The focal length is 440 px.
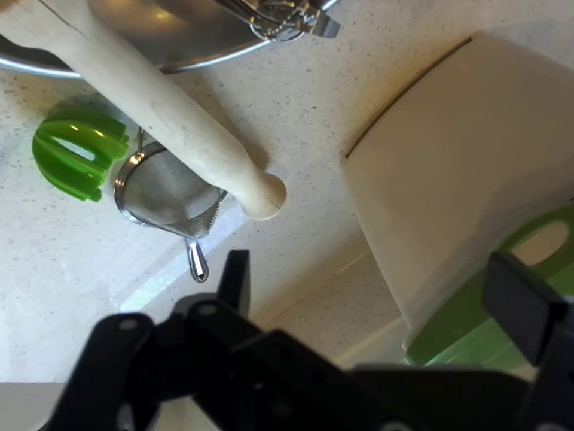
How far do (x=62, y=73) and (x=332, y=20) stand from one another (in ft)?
0.621

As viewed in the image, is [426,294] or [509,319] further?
[426,294]

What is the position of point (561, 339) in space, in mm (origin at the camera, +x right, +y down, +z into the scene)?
(60, 27, 96)

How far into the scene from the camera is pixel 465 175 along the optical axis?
360 mm

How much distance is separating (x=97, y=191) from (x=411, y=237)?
25.7 centimetres

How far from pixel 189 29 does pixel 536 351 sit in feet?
0.837

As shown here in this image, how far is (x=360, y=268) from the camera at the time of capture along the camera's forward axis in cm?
69.7

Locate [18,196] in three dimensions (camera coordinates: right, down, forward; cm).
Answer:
(-20.5, -1.5, 33.3)

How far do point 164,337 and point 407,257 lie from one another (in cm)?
31.1

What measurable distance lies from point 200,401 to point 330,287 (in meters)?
0.610

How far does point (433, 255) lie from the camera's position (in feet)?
1.192

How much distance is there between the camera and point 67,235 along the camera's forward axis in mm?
387

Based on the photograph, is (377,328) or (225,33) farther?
(377,328)

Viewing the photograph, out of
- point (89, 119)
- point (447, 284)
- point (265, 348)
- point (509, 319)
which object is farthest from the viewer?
point (447, 284)

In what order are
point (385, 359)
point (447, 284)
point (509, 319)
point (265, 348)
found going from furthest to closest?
point (385, 359) > point (447, 284) > point (509, 319) > point (265, 348)

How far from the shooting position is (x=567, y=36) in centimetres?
47.8

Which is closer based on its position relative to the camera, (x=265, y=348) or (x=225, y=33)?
(x=265, y=348)

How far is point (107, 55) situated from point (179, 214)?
184 millimetres

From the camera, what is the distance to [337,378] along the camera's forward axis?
83 millimetres

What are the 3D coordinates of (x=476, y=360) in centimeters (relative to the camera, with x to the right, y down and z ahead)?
(15.9, 12.1, 36.8)

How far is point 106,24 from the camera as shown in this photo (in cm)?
25.2

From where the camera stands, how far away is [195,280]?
52.7cm

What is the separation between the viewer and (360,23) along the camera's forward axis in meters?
0.346
